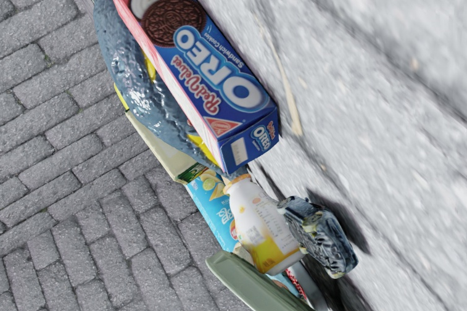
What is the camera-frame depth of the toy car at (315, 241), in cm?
44.4
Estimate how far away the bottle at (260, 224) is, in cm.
60.8
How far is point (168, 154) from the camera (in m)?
0.805
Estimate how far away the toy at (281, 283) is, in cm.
94.0
